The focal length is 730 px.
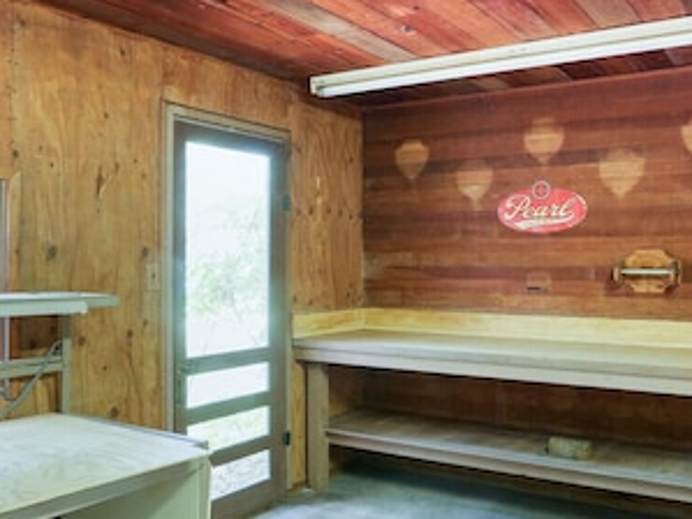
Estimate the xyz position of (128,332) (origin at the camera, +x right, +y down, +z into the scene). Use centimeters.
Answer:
(-98, 33, 331)

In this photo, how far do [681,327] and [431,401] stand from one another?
1.59 meters

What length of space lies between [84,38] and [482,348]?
2.37m

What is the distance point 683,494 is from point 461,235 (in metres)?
1.97

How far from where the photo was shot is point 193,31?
3.31 meters

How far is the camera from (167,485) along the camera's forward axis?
8.57 feet

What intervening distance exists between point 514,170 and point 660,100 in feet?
2.92

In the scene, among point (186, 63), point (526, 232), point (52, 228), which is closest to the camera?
point (52, 228)

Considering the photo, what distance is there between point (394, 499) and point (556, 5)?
110 inches

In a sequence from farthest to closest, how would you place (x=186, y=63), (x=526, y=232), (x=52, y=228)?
(x=526, y=232)
(x=186, y=63)
(x=52, y=228)

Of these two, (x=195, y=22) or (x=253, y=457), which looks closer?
(x=195, y=22)

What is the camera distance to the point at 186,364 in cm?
361

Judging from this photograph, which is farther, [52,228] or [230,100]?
[230,100]

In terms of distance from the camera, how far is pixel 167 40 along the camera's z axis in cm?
344

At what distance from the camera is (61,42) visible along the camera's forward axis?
120 inches

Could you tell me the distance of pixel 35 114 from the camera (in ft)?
9.70

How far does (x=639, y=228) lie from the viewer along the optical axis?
13.0 feet

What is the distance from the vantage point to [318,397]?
4273 millimetres

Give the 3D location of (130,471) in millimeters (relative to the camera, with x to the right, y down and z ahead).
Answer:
(-679, 671, 2315)

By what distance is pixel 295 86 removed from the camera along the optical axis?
425 centimetres

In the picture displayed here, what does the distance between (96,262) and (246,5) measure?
127 centimetres

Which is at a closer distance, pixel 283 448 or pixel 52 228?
pixel 52 228

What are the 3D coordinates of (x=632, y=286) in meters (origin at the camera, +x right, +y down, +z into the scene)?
(1.58, 0.15, 3.94)
